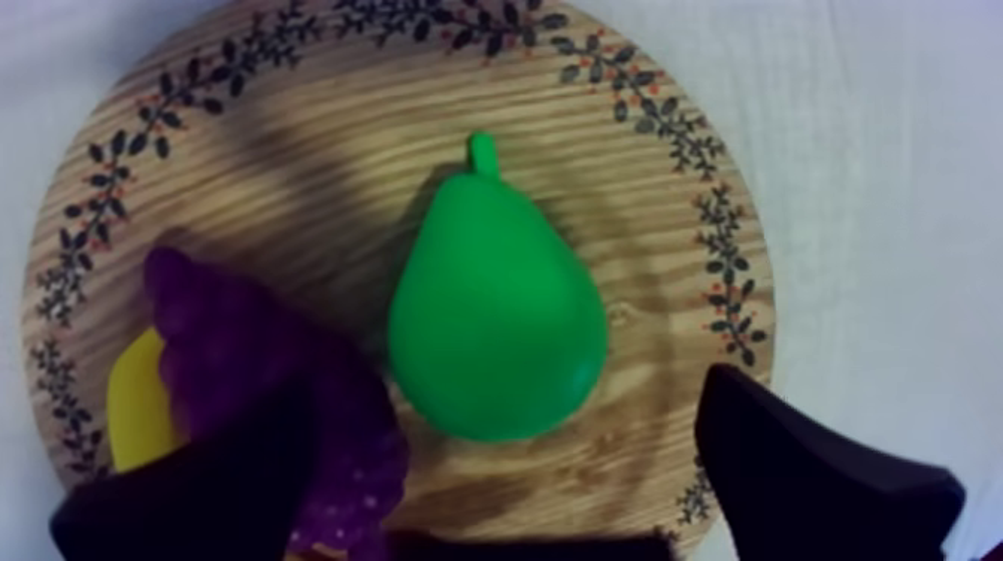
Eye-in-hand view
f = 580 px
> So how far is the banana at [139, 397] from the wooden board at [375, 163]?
0.121 metres.
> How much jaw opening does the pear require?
0.067 metres.
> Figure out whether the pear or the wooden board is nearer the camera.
The pear.
